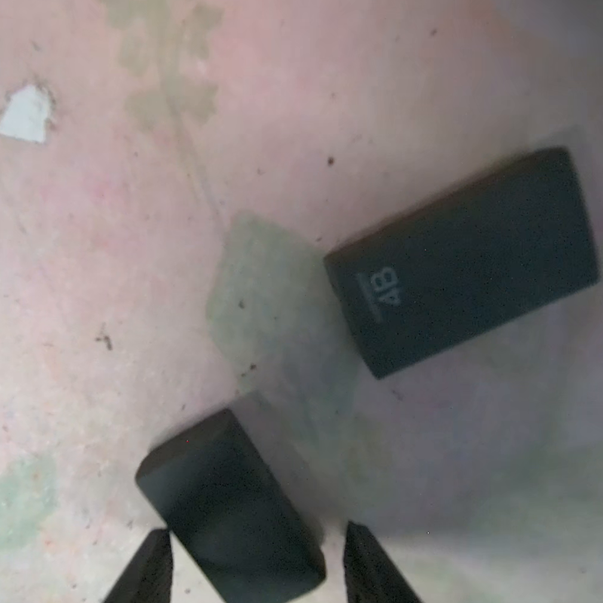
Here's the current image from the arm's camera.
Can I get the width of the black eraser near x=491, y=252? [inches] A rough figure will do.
1

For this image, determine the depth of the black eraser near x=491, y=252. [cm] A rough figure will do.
7

